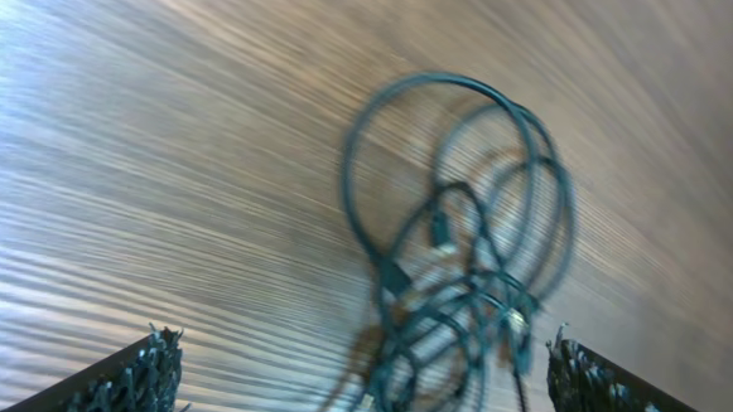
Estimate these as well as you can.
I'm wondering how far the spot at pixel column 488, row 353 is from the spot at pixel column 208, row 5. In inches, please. Just about 11.8 inches.
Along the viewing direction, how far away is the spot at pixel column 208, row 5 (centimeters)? It's 19.2 centimeters away.
